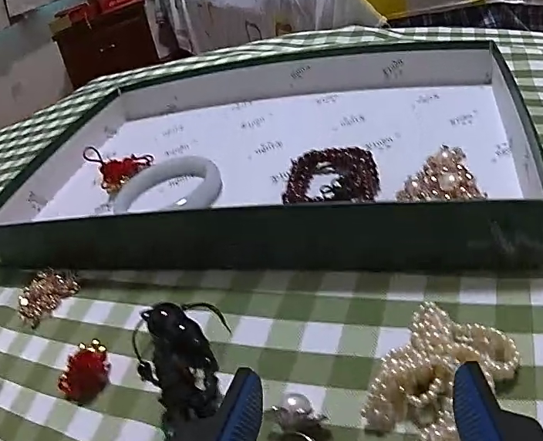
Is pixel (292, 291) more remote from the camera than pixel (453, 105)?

no

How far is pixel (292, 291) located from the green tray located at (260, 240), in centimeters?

2.6cm

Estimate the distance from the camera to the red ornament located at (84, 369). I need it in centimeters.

17.7cm

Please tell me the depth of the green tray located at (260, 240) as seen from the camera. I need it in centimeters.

20.0cm

